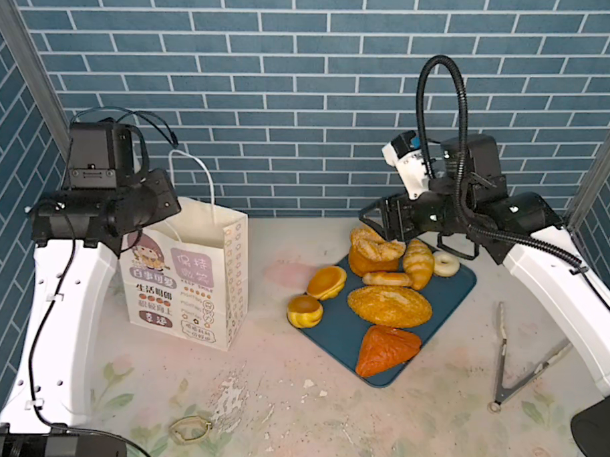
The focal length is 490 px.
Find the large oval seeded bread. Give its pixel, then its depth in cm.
(369, 305), 101.9 cm
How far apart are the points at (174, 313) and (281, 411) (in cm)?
27.9
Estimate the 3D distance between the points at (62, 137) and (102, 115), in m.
0.104
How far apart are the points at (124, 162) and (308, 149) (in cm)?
60.9
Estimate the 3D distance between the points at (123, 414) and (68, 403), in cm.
53.9
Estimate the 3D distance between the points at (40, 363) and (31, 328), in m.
0.036
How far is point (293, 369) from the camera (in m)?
0.984
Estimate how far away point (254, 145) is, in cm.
111.6
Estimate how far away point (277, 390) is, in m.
0.954
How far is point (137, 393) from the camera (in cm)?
94.9
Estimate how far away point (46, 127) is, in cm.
104.2
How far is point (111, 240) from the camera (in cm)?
50.8
